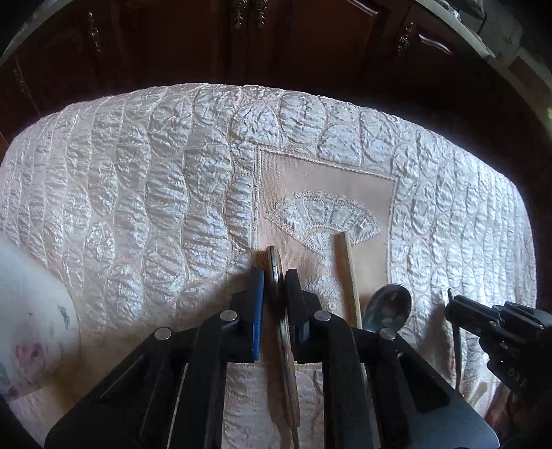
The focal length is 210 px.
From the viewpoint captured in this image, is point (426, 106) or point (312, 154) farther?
point (426, 106)

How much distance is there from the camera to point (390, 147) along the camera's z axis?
130 mm

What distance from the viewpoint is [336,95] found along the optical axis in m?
0.55

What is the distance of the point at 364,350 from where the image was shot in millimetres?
65

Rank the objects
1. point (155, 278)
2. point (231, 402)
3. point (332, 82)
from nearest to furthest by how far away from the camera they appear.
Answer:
1. point (231, 402)
2. point (155, 278)
3. point (332, 82)

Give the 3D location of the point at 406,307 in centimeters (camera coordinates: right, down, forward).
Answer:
(9.1, 5.5, 11.6)

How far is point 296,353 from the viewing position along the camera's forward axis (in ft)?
0.23

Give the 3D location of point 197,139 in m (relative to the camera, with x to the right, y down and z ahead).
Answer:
(-0.047, -0.054, 0.119)

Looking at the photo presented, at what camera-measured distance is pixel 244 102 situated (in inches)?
4.66

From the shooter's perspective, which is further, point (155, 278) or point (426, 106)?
point (426, 106)

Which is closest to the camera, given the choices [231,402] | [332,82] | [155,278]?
[231,402]

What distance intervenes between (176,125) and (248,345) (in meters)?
0.13

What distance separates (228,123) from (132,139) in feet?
0.22

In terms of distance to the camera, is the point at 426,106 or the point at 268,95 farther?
the point at 426,106

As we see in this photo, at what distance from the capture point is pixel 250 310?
0.269 ft

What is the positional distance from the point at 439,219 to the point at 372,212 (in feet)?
0.25

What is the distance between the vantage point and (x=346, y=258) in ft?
0.44

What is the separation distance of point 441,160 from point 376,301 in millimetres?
137

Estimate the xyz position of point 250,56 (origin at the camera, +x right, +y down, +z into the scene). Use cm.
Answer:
(-5.9, -44.6, 42.8)

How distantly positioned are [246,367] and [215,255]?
7.0 cm

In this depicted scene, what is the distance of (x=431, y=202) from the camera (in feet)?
0.47

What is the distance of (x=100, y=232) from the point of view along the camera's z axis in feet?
0.38

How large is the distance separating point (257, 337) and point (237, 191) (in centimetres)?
8.7
